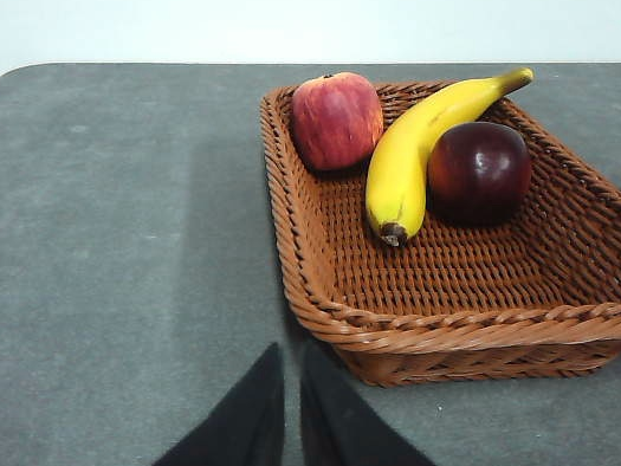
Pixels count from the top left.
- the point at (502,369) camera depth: 10 in
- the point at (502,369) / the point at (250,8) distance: 22 in
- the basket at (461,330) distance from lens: 8 in
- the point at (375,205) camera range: 13 in
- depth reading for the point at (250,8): 26 in
